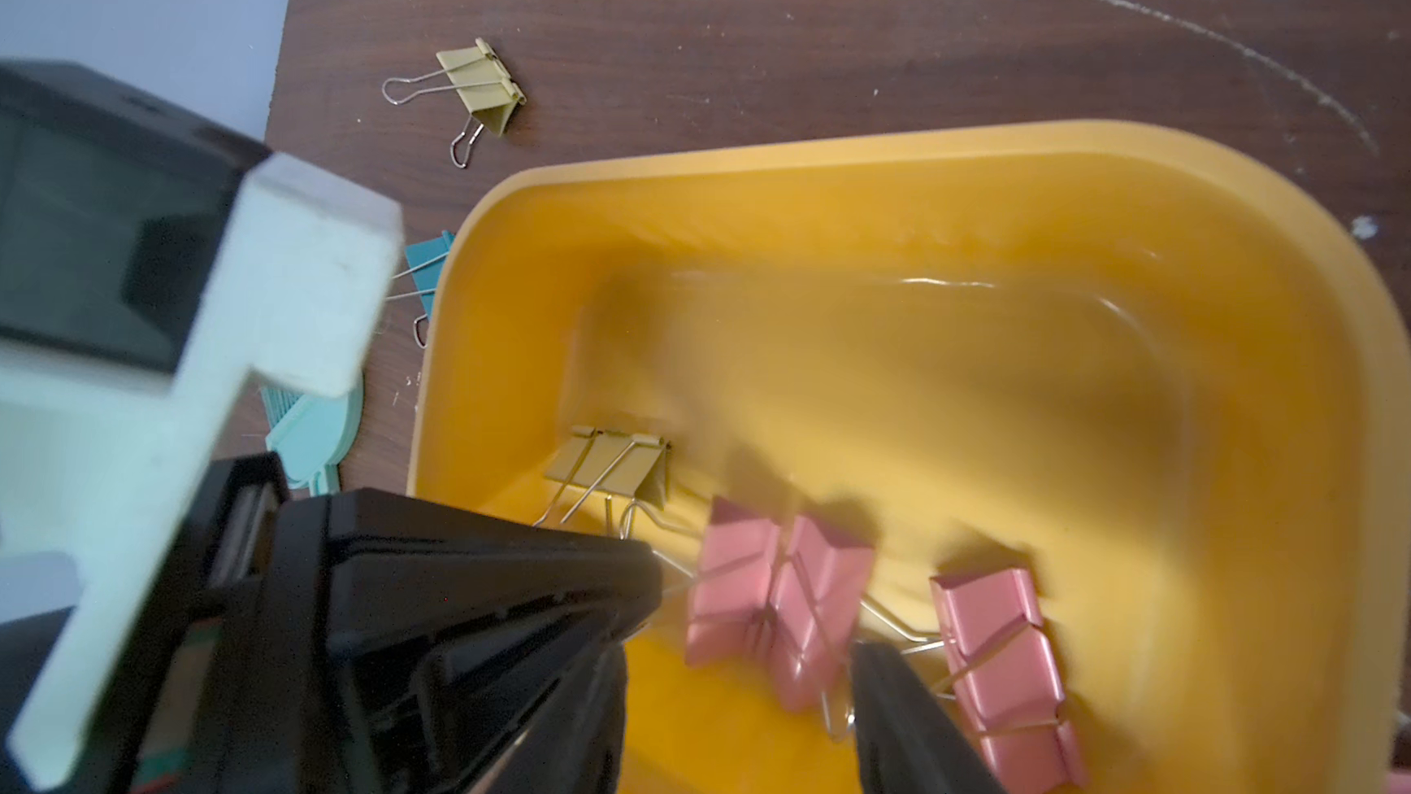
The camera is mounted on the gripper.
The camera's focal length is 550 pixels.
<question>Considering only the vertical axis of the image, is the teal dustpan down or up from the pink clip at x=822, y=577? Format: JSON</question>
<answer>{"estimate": "up"}</answer>
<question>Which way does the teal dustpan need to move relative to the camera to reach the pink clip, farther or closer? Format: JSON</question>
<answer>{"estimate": "closer"}</answer>
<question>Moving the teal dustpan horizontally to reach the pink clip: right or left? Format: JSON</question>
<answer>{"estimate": "right"}</answer>
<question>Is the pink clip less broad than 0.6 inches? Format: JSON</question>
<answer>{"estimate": false}</answer>
